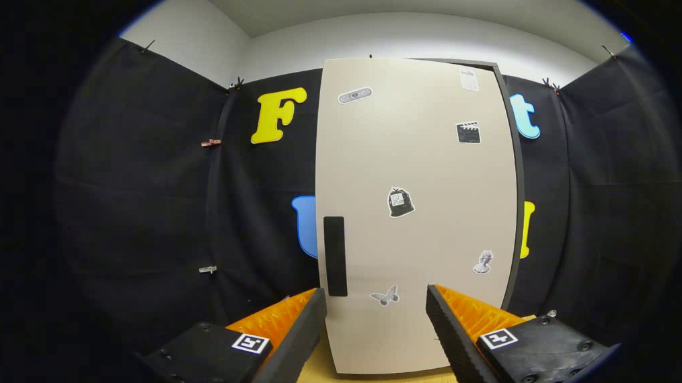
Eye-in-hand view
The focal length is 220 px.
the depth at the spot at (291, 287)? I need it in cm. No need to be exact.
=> 84 centimetres.
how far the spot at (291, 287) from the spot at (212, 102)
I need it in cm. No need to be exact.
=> 109 centimetres.
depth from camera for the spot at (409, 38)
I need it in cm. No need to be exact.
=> 82 centimetres.
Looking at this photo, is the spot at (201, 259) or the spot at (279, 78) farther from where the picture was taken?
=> The spot at (279, 78).
